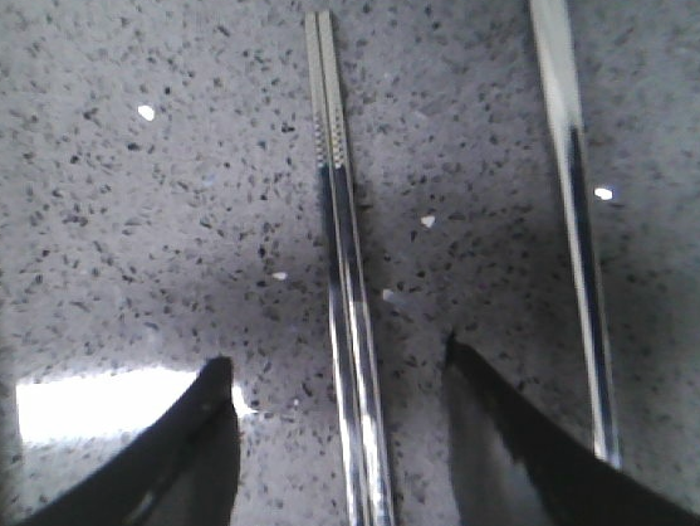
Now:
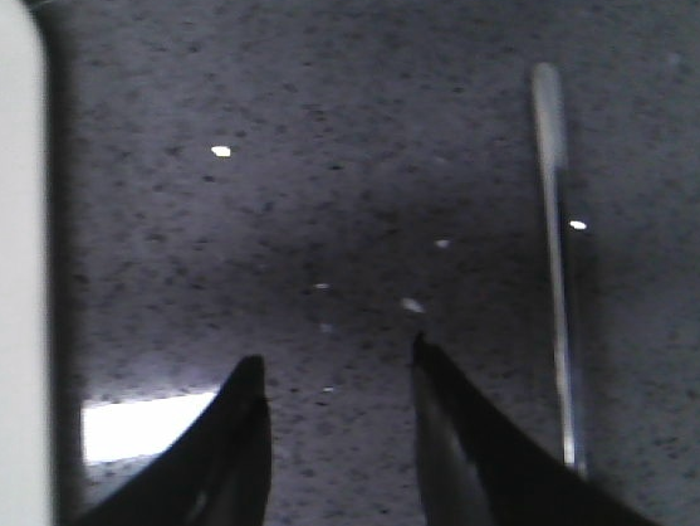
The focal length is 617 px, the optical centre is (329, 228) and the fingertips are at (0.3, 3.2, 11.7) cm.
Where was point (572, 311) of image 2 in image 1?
[600, 305]
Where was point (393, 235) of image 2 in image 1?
[366, 212]
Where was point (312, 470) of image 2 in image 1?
[281, 500]
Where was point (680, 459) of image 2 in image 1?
out of view
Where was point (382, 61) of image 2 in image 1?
out of view
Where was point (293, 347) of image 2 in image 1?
[249, 351]
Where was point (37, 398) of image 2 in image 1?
out of view
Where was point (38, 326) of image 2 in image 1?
out of view
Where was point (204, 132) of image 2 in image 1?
[123, 90]
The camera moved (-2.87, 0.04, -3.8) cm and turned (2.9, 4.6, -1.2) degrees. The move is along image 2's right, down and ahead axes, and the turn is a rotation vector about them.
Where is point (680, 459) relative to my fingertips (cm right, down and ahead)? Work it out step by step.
Match in image 1: out of view, so can't triangulate
Estimated depth: about 20.6 cm
Right of the camera: about 11.6 cm
Down from the camera: about 7.6 cm
Offset = (right, down, depth) - fingertips = (11.6, 7.6, 20.6) - (0.3, 3.2, 11.7) = (11.3, 4.4, 8.9) cm
Between the fingers? no
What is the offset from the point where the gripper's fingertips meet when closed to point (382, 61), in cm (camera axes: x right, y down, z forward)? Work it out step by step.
Match in image 1: out of view, so can't triangulate
Estimated depth: about 20.3 cm
Right of the camera = (x - centre x) * depth / focal length = (382 - 329) * 20.3 / 617 = 1.7 cm
Down from the camera = (y - centre y) * depth / focal length = (61 - 228) * 20.3 / 617 = -5.5 cm
Offset = (right, down, depth) - fingertips = (1.7, -5.5, 20.3) - (0.3, 3.2, 11.7) = (1.4, -8.7, 8.6) cm
Between the fingers? no
